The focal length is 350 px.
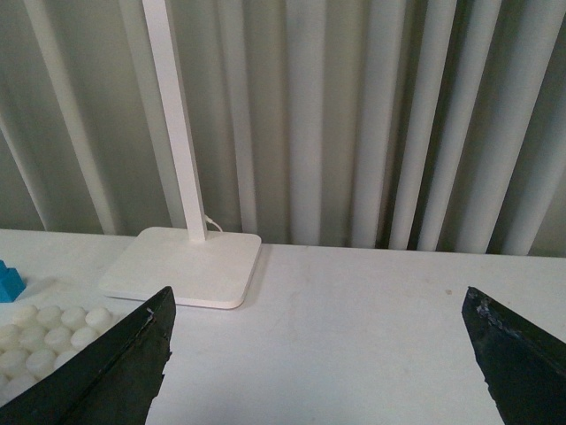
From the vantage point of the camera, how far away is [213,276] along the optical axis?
47.6cm

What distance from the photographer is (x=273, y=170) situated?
0.57m

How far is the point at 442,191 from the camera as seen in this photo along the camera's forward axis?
0.51 meters

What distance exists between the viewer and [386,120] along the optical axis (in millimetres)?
485

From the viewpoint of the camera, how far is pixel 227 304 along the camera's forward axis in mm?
437

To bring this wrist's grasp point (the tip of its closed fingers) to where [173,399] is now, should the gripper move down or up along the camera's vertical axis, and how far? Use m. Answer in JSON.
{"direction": "down", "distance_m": 0.157}

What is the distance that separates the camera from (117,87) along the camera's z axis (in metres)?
0.54

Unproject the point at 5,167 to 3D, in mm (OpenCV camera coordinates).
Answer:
(-471, -83, 591)

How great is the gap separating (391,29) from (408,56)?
0.175 ft

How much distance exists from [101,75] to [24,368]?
40.8 cm

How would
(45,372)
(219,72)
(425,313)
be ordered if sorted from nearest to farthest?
(45,372), (425,313), (219,72)

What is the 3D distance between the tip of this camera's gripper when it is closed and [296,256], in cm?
44.1

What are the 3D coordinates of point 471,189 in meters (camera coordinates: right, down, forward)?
(0.279, -0.041, 0.519)

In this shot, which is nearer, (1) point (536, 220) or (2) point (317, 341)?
(2) point (317, 341)

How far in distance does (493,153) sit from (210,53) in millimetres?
417

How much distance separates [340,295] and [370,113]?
9.97 inches

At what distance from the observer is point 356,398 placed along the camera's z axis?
34.2 cm

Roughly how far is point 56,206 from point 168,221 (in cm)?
20.5

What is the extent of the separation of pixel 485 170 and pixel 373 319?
26.5 cm

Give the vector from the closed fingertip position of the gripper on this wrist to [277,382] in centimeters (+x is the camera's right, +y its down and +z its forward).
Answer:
(-1.4, 14.7, 25.7)

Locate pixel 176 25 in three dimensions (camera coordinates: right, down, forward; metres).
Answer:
(-0.147, -0.264, 0.482)

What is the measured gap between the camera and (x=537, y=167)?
47.9 cm

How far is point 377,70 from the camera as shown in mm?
461

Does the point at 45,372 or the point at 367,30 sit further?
the point at 367,30

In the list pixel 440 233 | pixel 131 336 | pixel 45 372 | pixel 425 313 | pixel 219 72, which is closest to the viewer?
pixel 131 336

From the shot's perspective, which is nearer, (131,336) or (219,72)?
(131,336)

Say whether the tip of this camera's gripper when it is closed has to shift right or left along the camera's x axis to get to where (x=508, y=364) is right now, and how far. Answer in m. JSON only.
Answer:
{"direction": "right", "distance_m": 0.045}
